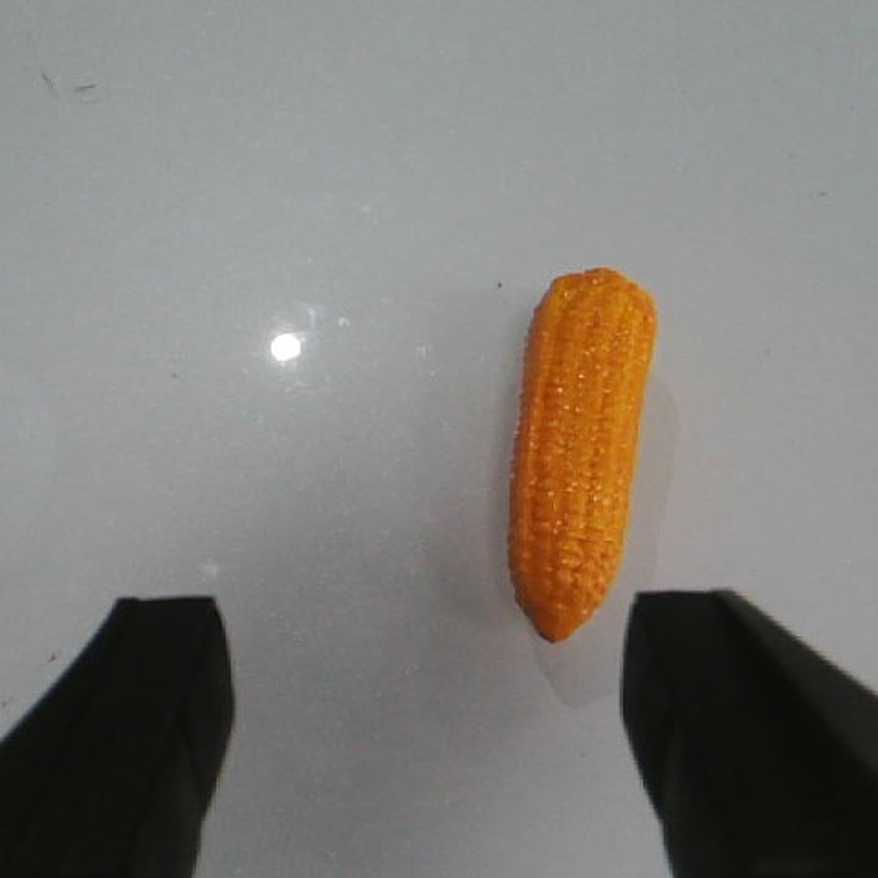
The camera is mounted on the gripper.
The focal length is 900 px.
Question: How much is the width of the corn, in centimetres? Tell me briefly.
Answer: Close to 4.2 centimeters.

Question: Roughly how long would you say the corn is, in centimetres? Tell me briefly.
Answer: 13.4 centimeters.

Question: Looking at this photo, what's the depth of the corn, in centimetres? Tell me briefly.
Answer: Roughly 30.3 centimeters from the viewpoint.

